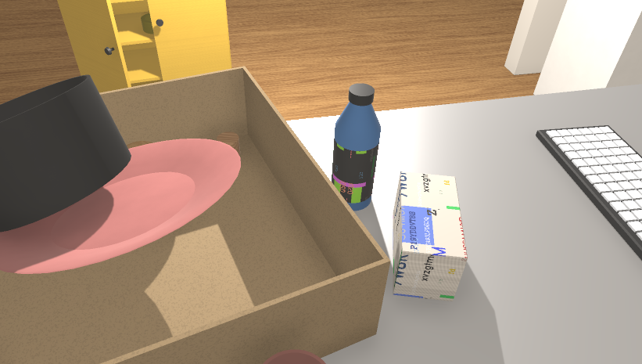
Input: depth from camera for the box @ (427,237)
Measure in cm.
Output: 52.7 centimeters
Input: Depth of the plate @ (123,209) from the viewer in cm?
Output: 51.4 centimeters
Input: Less than 40 centimeters from the camera: is that where the bottle @ (356,147) is? (yes/no)
Output: No
Input: How far away from the viewer does the surface at (615,208) sit in cm?
Output: 66.1 centimeters
Input: Find the depth of the surface at (385,240). Measure in cm.
Output: 62.3 centimeters
